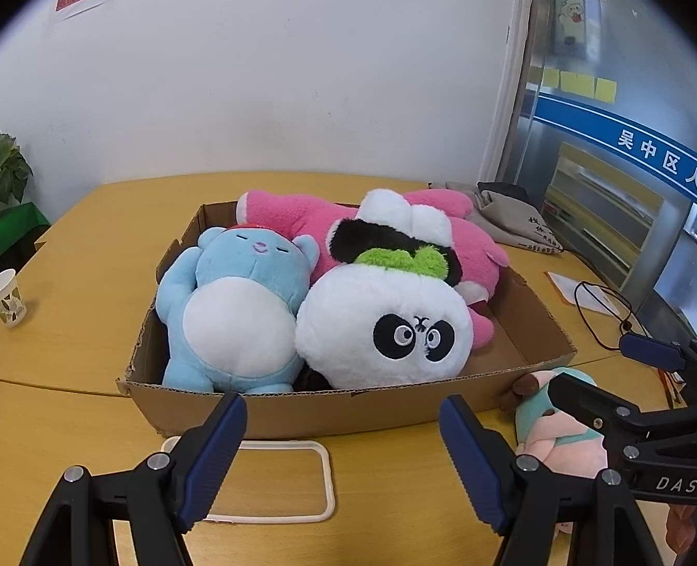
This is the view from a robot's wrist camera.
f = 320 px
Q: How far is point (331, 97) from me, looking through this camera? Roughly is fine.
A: around 81 cm
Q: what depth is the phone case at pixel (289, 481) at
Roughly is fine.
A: around 22 cm
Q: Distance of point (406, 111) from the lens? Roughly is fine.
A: around 87 cm
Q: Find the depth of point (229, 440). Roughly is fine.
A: around 9 cm
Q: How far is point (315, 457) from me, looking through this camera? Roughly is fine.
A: around 25 cm
